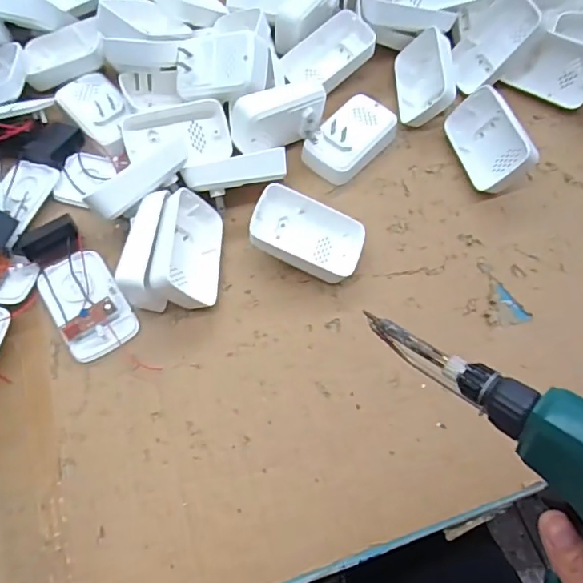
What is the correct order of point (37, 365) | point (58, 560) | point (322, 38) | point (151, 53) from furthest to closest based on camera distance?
point (322, 38) → point (151, 53) → point (37, 365) → point (58, 560)

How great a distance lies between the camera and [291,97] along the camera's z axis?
0.468 m

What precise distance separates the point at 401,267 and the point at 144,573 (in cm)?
31.0

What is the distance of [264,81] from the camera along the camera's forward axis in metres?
0.477

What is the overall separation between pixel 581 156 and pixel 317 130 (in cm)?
26.9

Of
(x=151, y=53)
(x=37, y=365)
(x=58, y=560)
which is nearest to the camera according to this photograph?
(x=58, y=560)

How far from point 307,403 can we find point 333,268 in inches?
4.53

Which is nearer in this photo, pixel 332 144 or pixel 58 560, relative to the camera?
pixel 58 560

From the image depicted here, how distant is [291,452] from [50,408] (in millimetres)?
194

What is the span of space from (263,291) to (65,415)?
0.187 meters

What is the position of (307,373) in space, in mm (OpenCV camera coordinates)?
(13, 67, 410)

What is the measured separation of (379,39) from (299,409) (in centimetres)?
39.9

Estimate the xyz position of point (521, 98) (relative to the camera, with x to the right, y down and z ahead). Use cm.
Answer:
(24.2, -20.3, 53.2)

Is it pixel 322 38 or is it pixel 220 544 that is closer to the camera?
pixel 220 544

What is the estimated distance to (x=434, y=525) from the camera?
1.165 feet

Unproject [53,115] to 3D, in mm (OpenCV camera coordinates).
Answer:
(-245, -180, 519)

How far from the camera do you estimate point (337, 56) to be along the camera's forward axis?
0.545 metres

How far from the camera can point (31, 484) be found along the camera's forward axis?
37.3cm

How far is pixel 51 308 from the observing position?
1.408 ft

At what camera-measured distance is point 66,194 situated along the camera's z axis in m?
0.479

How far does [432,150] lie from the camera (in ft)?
1.666

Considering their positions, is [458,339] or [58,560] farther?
[458,339]

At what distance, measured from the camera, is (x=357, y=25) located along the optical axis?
0.534m
